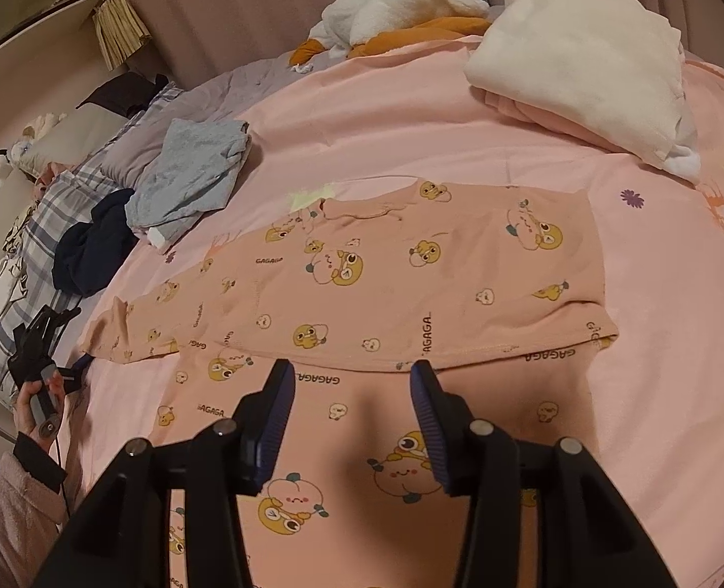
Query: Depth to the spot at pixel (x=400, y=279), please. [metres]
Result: Depth: 0.237 metres.
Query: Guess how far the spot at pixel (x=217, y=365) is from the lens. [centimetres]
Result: It's 25.0 centimetres away.
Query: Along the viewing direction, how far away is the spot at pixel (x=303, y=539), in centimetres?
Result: Roughly 14.2 centimetres from the viewpoint.
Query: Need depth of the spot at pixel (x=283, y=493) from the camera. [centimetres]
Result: Approximately 16.4 centimetres.
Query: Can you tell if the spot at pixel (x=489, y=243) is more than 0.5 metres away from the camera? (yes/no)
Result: no
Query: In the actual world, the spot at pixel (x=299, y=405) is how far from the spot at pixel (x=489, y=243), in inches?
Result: Around 7.3 inches, point to point.
